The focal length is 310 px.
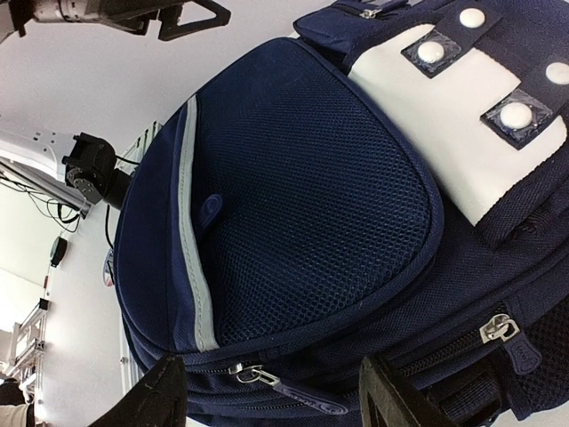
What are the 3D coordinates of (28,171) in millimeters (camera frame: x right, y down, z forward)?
(-593, -102, 558)

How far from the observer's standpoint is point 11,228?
2.813 ft

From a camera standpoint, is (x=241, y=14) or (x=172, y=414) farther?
(x=241, y=14)

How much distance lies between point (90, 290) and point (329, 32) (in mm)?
577

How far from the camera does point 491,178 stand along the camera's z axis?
0.094 meters

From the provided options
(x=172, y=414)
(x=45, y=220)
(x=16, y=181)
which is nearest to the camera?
(x=172, y=414)

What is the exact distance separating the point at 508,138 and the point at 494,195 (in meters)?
0.025

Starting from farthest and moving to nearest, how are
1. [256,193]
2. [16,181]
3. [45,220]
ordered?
1. [45,220]
2. [16,181]
3. [256,193]

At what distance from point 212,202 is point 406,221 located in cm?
9.8

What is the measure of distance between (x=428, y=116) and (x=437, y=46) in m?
0.048

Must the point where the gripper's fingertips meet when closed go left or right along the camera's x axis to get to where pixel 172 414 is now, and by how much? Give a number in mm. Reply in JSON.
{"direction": "left", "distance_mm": 31}

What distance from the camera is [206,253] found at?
0.144m

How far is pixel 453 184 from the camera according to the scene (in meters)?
0.106

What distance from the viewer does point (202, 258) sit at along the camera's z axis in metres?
0.143

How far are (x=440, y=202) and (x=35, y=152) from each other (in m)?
0.504

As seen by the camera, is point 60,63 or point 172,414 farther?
point 60,63

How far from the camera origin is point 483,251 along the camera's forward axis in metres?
0.092

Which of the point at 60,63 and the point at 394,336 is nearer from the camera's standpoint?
the point at 394,336

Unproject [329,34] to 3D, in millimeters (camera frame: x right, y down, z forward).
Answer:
(36, -125, 186)

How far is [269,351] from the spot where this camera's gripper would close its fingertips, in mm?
10

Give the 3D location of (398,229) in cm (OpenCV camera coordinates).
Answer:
(4.3, 0.5, 10.3)

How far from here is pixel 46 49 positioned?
1.350 ft

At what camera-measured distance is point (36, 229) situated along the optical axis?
88.9 cm

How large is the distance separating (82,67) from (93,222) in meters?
0.348

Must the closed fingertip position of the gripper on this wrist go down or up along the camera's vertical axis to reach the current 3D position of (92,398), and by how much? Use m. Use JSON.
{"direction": "down", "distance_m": 0.238}

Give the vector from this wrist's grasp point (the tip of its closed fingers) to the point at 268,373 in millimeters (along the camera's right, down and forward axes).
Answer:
(-6, 7, 9)

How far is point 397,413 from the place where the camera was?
0.063 m
